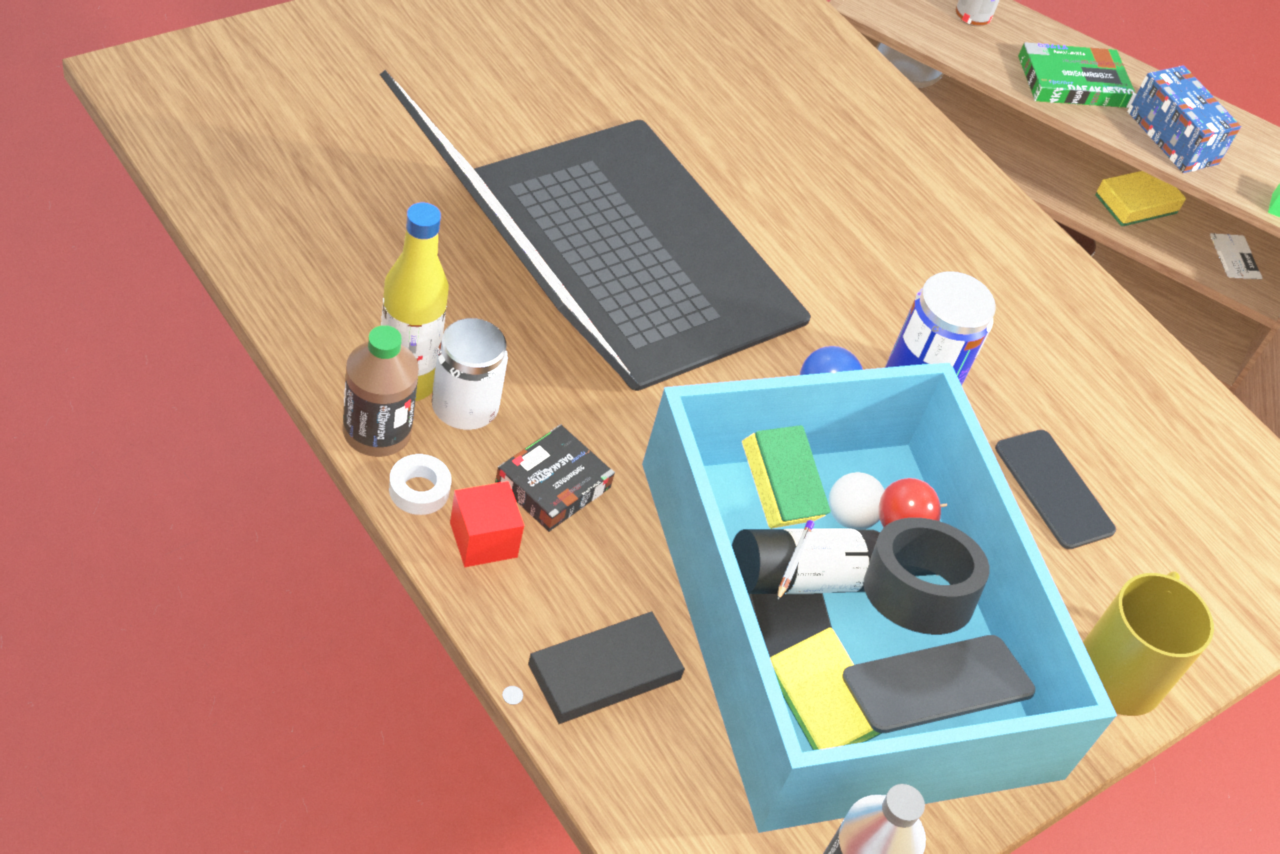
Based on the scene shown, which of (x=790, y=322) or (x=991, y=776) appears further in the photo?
(x=790, y=322)

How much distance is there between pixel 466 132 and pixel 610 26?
0.29 meters

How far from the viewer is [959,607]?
1474mm

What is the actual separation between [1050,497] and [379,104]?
875 millimetres

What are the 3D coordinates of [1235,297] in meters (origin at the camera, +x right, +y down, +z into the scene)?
(0.828, -0.180, 2.312)

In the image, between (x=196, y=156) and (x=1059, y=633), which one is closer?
(x=1059, y=633)

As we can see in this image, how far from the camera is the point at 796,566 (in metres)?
1.52

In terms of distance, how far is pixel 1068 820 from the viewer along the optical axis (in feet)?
7.90

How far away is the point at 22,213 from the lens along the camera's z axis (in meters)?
2.78

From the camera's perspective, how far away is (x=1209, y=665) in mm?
1626

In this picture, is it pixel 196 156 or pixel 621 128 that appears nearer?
pixel 196 156

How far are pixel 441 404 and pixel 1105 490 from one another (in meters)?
0.70

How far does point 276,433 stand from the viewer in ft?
8.50

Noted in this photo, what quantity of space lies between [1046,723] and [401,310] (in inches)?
27.08

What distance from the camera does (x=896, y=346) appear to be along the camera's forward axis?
5.710ft

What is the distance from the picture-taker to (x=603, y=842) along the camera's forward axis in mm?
1398

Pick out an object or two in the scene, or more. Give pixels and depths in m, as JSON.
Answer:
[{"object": "box", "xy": [605, 667], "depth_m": 1.480}, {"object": "coin", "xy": [512, 695], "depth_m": 1.468}]

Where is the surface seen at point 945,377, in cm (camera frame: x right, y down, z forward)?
(30.1, -4.9, 164.0)
